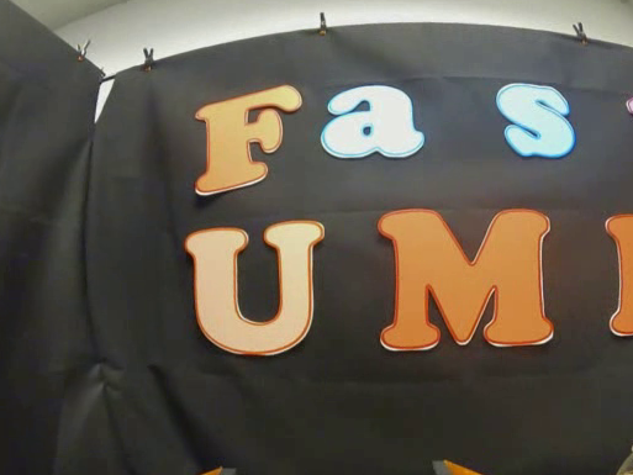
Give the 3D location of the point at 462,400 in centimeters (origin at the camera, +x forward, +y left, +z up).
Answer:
(66.9, -28.6, -35.1)

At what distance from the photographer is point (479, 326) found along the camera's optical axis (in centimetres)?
69.2

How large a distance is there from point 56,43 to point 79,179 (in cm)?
48.9

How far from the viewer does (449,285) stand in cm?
71.3

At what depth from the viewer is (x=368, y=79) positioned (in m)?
0.864

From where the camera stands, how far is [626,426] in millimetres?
554

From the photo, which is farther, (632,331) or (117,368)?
(117,368)

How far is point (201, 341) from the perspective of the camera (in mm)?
780

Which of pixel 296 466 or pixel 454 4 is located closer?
pixel 296 466

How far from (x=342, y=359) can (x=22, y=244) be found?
0.708 m

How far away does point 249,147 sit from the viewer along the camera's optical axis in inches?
34.45

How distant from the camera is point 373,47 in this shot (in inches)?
35.00

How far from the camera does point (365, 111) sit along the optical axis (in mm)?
838

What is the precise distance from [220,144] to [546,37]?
92.9 centimetres

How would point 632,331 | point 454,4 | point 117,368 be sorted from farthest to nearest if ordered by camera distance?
point 454,4 → point 117,368 → point 632,331

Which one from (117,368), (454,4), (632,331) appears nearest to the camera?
(632,331)

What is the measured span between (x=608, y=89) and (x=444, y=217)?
646mm

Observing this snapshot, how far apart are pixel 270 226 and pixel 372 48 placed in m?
0.573

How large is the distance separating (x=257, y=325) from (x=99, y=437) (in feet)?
1.503

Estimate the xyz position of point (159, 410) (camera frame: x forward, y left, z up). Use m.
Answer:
(0.755, 0.357, -0.426)

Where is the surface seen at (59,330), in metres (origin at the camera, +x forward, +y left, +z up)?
(0.683, 0.542, -0.199)

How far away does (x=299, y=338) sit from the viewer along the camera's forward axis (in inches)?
29.49

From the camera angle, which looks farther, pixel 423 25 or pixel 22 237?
pixel 423 25
